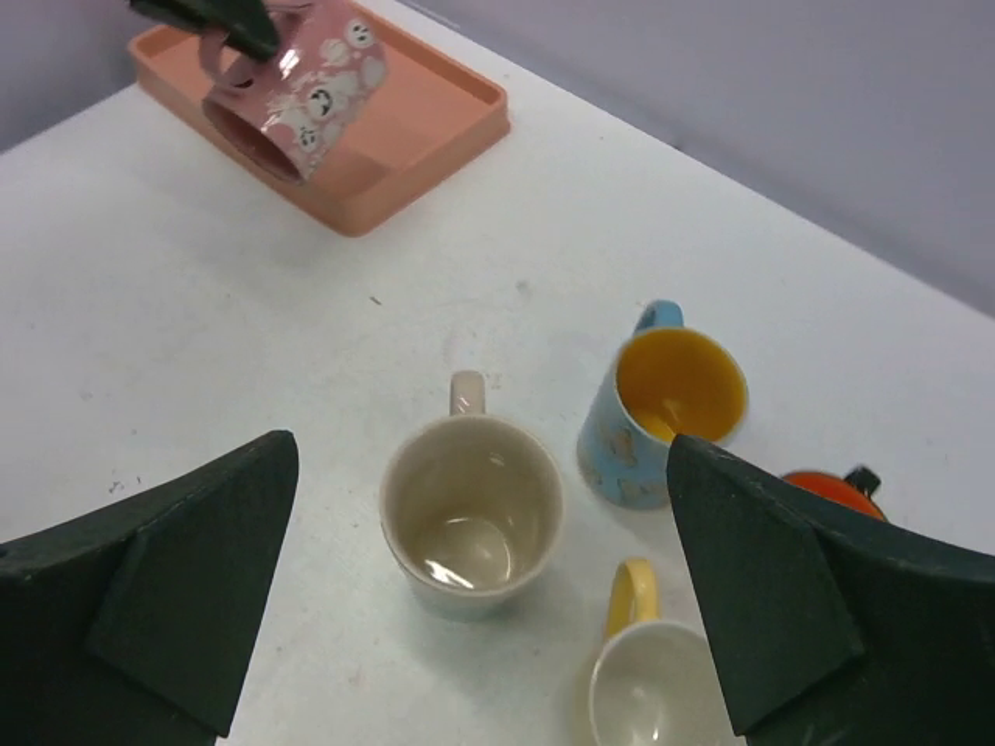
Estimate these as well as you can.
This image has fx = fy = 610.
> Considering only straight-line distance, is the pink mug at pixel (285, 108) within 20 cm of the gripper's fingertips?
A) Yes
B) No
B
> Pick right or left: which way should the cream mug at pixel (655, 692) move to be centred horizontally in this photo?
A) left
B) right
A
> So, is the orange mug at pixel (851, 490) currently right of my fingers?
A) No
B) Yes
B
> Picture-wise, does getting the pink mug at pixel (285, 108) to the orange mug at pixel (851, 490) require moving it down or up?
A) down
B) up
A
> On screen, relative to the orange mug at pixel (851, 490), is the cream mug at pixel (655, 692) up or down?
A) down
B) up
A
